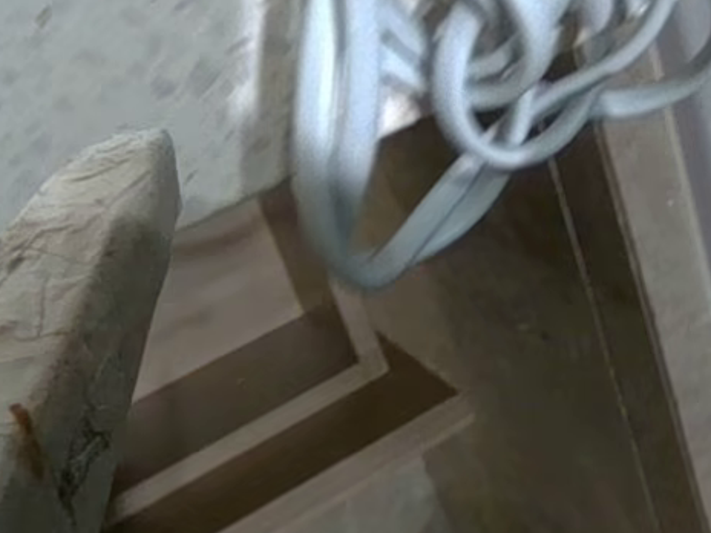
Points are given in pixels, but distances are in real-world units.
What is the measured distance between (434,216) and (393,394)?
538 mm

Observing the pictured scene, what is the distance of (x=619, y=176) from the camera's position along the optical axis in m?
0.522

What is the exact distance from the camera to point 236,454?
2.287ft

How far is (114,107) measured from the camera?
0.521ft

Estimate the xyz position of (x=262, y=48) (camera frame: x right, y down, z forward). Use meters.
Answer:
(-0.015, -0.037, 0.167)

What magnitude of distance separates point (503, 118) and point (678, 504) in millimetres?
549

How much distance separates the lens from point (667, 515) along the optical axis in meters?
0.666

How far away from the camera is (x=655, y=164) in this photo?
1.705ft

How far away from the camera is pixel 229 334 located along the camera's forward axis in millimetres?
794

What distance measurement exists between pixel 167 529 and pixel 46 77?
21.36 inches

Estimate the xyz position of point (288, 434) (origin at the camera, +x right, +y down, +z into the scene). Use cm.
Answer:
(-4.5, 11.6, 69.8)

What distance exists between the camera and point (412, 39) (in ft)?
0.507

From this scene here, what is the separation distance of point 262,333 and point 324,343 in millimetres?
58

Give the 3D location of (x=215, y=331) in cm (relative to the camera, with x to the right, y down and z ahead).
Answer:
(-10.9, 5.0, 79.1)

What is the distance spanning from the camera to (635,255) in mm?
544

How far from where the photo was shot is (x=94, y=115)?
15.8 cm

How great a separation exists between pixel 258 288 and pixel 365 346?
11.9 cm
